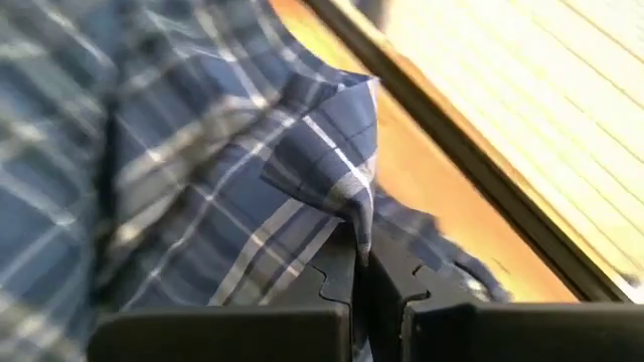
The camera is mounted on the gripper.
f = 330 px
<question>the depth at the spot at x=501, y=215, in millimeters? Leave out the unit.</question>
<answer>279</answer>
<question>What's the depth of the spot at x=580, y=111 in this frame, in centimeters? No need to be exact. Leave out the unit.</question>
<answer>21</answer>
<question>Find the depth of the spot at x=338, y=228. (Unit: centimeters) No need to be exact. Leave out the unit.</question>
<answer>10</answer>
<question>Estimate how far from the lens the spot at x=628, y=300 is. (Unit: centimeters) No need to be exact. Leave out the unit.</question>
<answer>25</answer>
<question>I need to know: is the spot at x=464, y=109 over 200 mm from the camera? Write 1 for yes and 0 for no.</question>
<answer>1</answer>
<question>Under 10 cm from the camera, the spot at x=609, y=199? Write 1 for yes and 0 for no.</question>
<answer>0</answer>
